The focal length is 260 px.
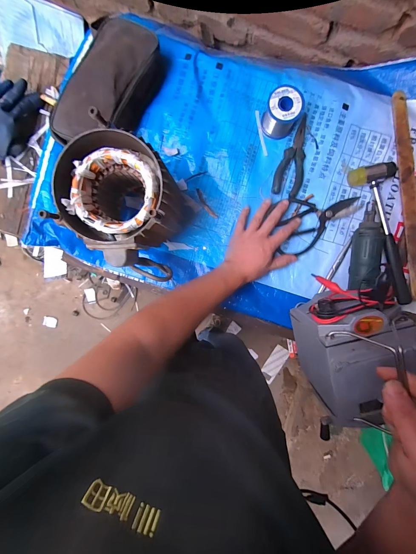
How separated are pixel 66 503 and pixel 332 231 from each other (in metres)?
0.536

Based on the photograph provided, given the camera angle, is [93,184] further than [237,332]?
No

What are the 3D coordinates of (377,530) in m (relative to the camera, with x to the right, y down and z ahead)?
(0.180, 0.271, 0.275)

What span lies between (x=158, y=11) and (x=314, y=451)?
6.049 ft

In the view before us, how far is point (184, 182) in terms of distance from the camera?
508 millimetres

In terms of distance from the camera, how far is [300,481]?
1336 millimetres

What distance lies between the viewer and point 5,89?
1.564ft

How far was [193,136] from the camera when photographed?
0.507 metres

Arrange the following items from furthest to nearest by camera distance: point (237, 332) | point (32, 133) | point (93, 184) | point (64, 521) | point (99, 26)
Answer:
point (237, 332), point (32, 133), point (99, 26), point (93, 184), point (64, 521)

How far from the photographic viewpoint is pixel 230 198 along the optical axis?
0.516 metres

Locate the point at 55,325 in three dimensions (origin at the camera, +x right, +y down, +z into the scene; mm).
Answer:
(-829, 265, 1401)

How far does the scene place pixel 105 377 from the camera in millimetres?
265

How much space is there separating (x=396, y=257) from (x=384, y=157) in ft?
0.644

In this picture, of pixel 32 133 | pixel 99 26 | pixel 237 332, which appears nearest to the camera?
pixel 99 26

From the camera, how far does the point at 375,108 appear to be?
50.4cm

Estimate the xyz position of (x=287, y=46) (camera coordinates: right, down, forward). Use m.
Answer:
(0.185, -0.540, 0.602)

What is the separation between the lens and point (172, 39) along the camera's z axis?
50.9 centimetres

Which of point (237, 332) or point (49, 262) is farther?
point (237, 332)

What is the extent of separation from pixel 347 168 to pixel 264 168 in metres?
0.162

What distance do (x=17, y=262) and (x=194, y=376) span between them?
1.451 metres

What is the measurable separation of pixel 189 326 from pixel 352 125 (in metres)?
0.493

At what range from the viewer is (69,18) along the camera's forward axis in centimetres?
71.4

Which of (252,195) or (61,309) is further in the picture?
(61,309)
